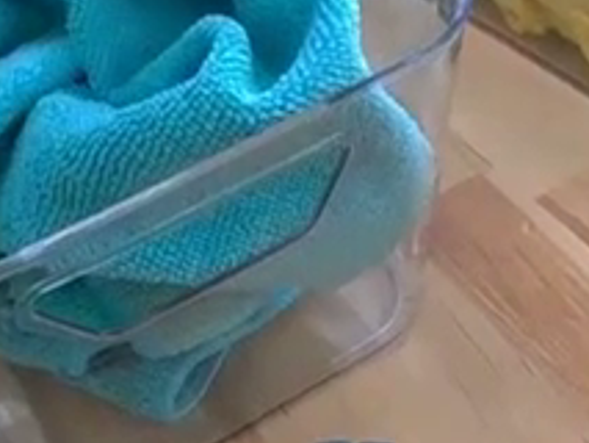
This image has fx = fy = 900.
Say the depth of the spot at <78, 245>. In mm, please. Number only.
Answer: 176
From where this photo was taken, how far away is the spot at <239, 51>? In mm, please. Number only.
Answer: 198
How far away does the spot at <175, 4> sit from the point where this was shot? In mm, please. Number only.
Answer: 230
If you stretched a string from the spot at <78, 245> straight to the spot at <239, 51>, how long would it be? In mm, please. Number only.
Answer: 55
